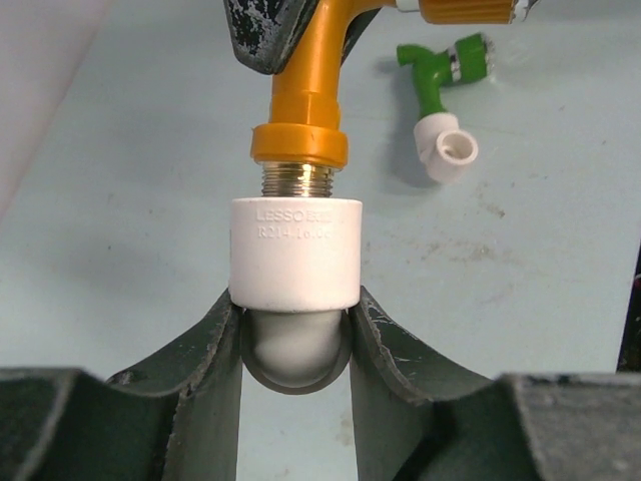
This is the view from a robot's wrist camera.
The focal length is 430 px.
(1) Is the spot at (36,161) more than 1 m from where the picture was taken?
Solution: No
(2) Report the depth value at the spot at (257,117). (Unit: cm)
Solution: 47.7 cm
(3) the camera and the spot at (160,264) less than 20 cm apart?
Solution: No
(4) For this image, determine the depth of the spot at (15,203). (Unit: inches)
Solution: 22.8 in
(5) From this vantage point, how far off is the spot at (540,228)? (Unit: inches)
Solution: 13.5 in
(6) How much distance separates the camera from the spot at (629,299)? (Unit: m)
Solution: 0.309 m
